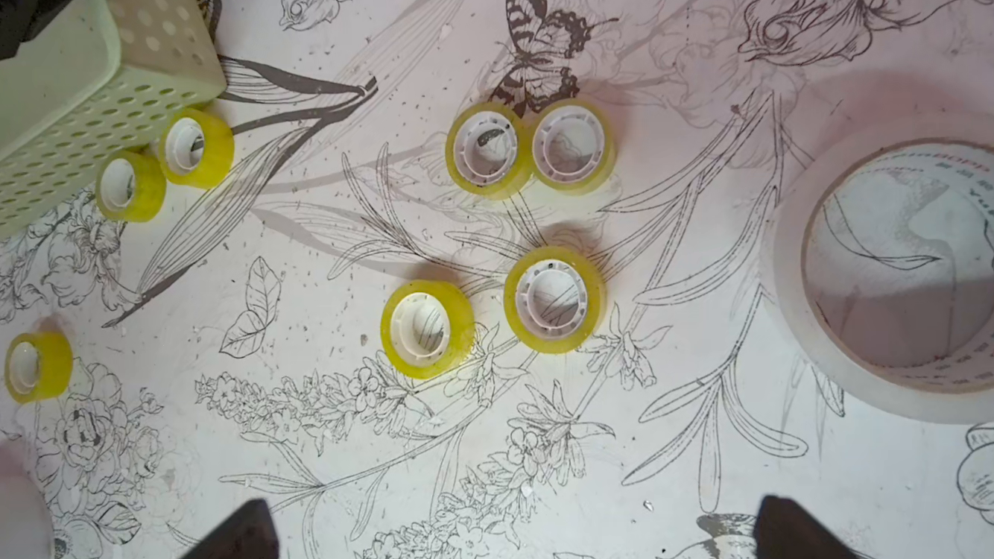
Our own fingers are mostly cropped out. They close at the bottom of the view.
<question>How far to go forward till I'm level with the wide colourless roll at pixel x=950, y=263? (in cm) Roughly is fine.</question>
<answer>About 12 centimetres along the axis.</answer>
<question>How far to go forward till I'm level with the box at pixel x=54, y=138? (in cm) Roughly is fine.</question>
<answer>About 23 centimetres along the axis.</answer>
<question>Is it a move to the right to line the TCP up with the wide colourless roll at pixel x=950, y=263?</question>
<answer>Yes</answer>
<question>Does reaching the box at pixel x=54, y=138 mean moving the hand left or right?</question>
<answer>left</answer>
